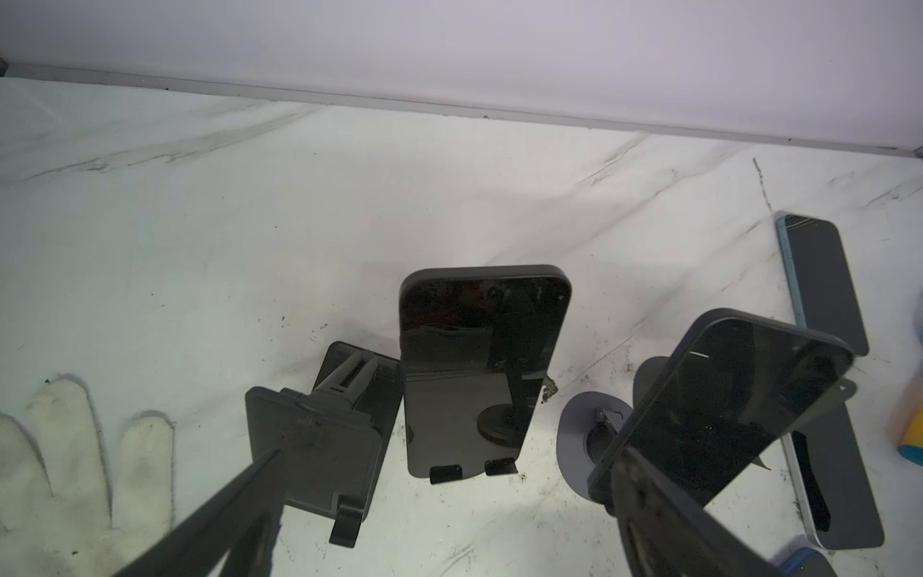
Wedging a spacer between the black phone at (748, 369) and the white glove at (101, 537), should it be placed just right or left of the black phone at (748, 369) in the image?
left
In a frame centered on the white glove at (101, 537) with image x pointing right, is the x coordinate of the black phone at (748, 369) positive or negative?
positive
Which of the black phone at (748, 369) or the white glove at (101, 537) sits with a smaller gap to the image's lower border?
the white glove
